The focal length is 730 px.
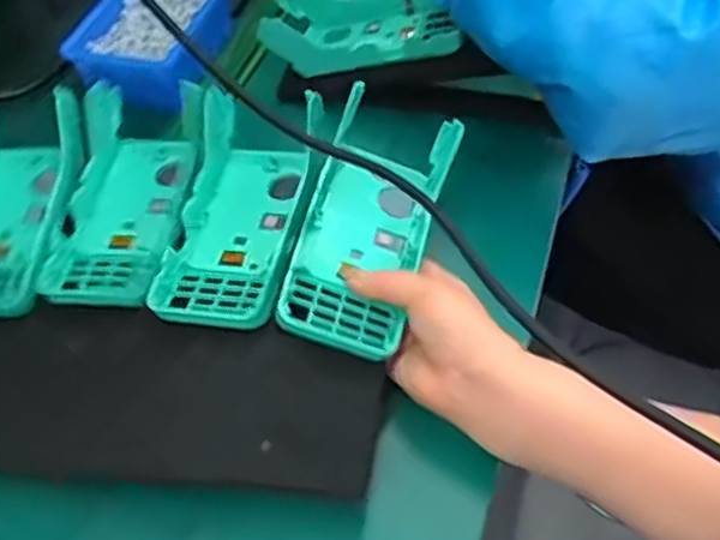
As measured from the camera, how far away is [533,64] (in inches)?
18.08

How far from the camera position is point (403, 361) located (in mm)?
427

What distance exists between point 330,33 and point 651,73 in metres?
0.33

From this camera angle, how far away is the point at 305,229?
0.46 metres

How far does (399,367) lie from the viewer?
431mm

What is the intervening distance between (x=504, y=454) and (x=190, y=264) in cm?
23.0

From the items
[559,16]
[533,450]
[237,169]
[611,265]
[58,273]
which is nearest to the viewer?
[533,450]

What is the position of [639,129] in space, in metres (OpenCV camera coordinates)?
(0.180, -0.091, 0.469)

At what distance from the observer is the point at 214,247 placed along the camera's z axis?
19.09 inches

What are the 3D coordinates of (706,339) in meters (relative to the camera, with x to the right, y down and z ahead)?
(0.382, 0.076, 0.799)

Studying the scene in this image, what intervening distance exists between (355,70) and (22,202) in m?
0.28

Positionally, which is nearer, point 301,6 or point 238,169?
point 238,169

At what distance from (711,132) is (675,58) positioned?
0.10m

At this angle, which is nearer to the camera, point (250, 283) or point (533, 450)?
point (533, 450)

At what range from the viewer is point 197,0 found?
657 millimetres

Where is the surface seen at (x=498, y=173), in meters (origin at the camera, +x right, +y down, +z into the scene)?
(0.119, -0.083, 0.625)

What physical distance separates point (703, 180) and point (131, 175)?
518 mm

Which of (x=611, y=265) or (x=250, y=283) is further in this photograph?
(x=611, y=265)

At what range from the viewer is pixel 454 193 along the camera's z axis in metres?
0.64

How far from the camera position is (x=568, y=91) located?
0.46m

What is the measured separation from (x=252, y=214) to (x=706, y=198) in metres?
0.45

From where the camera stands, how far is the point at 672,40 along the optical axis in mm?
410

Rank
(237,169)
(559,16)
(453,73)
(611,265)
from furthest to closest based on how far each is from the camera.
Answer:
(611,265) → (453,73) → (237,169) → (559,16)
